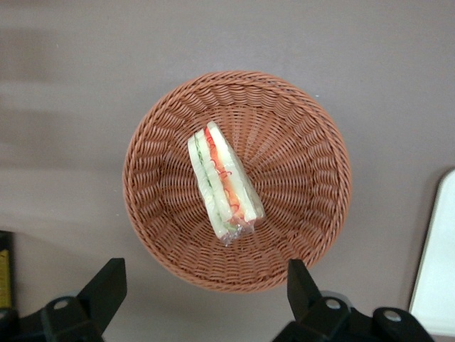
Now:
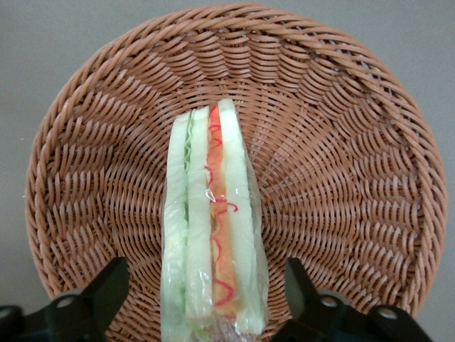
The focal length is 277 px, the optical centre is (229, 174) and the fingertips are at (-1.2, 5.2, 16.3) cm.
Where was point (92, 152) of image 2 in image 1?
[150, 174]
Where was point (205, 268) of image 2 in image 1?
[225, 201]
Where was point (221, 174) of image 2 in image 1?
[219, 160]
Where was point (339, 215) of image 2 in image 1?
[301, 181]
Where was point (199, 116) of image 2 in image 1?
[199, 135]
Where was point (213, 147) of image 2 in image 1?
[212, 149]
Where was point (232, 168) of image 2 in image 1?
[223, 155]
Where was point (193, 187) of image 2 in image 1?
[208, 171]
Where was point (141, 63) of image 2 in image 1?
[161, 120]
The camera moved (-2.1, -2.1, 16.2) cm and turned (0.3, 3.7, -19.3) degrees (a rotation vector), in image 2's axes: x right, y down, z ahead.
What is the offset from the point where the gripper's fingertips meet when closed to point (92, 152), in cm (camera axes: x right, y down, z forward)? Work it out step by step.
Match in image 1: (150, 174)
Lens distortion: small
Corrected for the turn = (150, 174) rotated by (-0.3, -3.7, 19.3) degrees = (135, 146)
Disparity in x = 135 - 92 = 43 px
Pixels from centre = 135 - 229 = -94 px
Depth = (focal length × move right - pixels from centre × move ahead) / disparity = (277 × (-2.1) - (-94) × 16.2) / 43 = (-581.7 - (-1522.8)) / 43 = 941.1 / 43 = 21.9 cm
Right of the camera = (x - centre x) × depth / focal length = (92 - 229) × 21.9 / 277 = -10.8 cm
Down from the camera = (y - centre y) × depth / focal length = (152 - 174) × 21.9 / 277 = -1.7 cm
From the fingertips = (right, down, depth) - fingertips = (-10.8, -1.7, 21.9) - (-1.2, 5.2, 16.3) = (-9.6, -6.9, 5.6) cm
Between the fingers? no
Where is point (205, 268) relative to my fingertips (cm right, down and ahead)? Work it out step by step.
Match in image 1: (225, 201)
Lens distortion: small
Corrected for the turn = (225, 201) rotated by (-0.3, -3.7, 19.3) degrees = (198, 197)
Disparity in y = 197 - 268 = -71 px
Pixels from centre = 197 - 174 = 23 px
Depth = (focal length × move down - pixels from centre × move ahead) / disparity = (277 × (-2.1) - 23 × 16.2) / (-71) = (-581.7 - 372.6) / (-71) = -954.3 / (-71) = 13.4 cm
Right of the camera = (x - centre x) × depth / focal length = (205 - 229) × 13.4 / 277 = -1.2 cm
Down from the camera = (y - centre y) × depth / focal length = (268 - 174) × 13.4 / 277 = 4.5 cm
From the fingertips = (right, down, depth) - fingertips = (-1.2, 4.5, 13.4) - (-1.2, 5.2, 16.3) = (0.0, -0.7, -2.9) cm
Between the fingers? maybe
